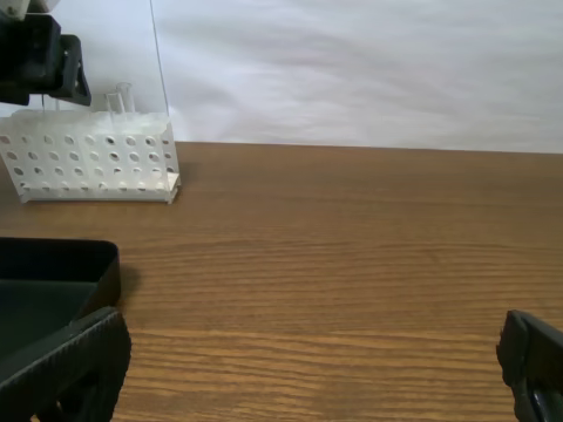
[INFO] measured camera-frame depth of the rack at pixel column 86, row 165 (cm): 45.6
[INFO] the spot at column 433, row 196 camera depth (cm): 48.5
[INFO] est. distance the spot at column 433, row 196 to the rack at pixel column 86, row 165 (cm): 42.1
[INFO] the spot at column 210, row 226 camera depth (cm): 43.2
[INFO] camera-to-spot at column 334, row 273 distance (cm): 36.3
